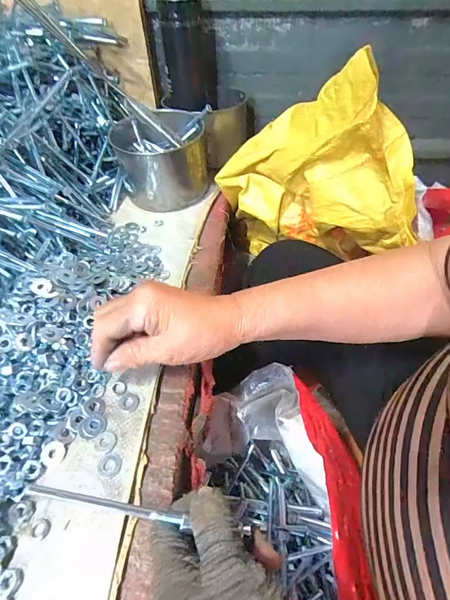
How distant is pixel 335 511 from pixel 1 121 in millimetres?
546

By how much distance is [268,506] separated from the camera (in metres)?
0.428

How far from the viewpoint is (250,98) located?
0.604m

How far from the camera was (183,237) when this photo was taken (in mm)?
480

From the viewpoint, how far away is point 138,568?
0.800ft

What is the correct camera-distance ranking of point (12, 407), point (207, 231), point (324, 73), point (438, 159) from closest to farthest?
point (12, 407), point (207, 231), point (324, 73), point (438, 159)

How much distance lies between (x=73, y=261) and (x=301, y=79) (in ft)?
1.503

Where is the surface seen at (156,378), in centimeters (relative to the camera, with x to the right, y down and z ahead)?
(-6.5, 7.5, 33.5)

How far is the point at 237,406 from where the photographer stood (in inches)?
16.60

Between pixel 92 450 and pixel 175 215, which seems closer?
pixel 92 450

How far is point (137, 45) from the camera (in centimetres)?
53.6

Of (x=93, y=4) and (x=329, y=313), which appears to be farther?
(x=93, y=4)

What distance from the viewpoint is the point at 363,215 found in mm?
416

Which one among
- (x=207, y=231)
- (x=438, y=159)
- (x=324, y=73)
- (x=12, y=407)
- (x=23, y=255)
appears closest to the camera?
(x=12, y=407)

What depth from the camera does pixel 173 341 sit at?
280mm

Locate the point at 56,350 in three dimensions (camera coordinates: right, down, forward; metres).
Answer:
(-0.161, 0.048, 0.337)

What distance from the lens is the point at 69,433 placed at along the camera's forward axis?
0.304 metres

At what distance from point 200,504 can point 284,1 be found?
2.060 ft

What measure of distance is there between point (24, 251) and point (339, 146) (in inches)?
15.14

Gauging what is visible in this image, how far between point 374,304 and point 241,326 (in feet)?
0.408

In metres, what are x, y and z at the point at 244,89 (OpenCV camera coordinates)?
(0.032, -0.354, 0.594)

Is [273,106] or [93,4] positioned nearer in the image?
[93,4]

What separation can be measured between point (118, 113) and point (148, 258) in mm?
264
